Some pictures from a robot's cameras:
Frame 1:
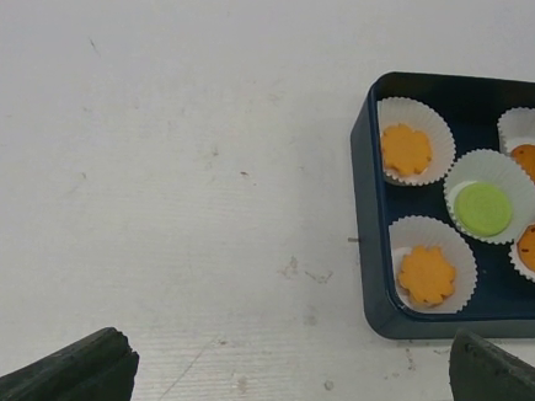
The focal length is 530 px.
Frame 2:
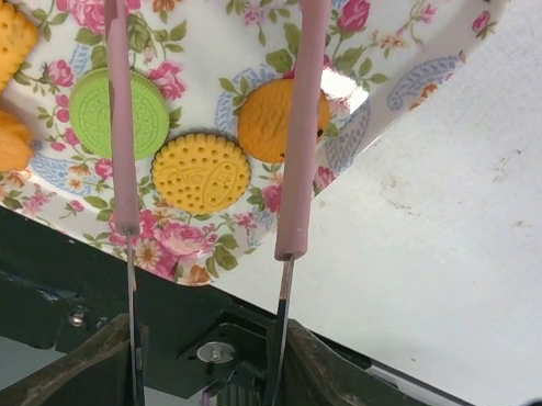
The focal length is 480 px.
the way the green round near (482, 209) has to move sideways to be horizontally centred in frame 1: left.
